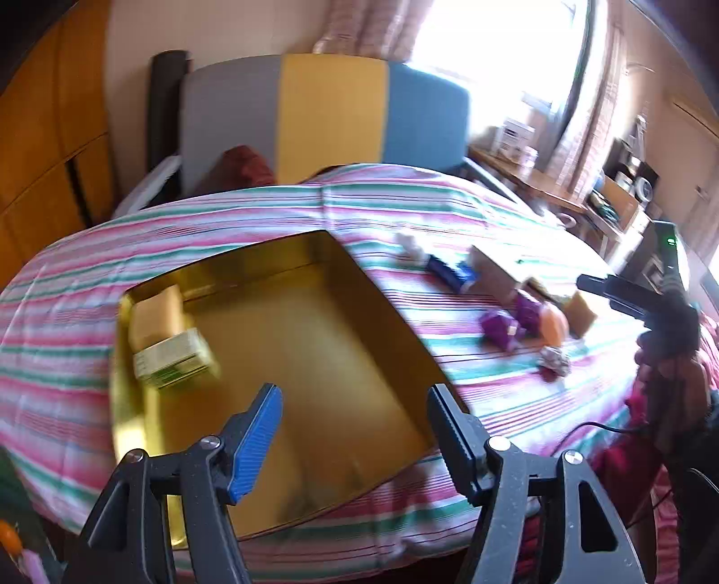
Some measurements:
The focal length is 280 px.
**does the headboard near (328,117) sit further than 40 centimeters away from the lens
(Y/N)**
Y

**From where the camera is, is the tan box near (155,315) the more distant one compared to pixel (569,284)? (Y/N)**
N

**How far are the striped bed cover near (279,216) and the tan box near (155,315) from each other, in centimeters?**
27.8

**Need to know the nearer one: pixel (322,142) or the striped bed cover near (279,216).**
striped bed cover near (279,216)

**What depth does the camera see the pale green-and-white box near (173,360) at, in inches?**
8.4

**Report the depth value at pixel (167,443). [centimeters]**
19.3

